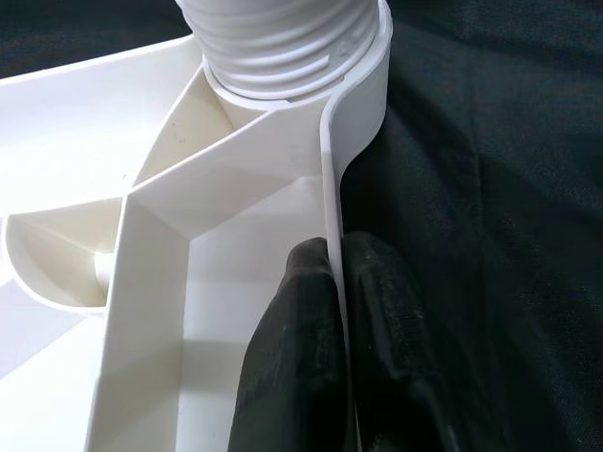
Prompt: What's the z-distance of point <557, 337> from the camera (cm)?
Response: 10.8

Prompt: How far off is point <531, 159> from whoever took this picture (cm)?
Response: 13.1

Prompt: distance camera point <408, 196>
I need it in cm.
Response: 13.8

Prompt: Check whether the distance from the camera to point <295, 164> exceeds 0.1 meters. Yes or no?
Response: Yes

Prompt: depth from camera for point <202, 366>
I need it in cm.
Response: 13.1

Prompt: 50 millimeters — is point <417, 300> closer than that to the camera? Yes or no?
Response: No

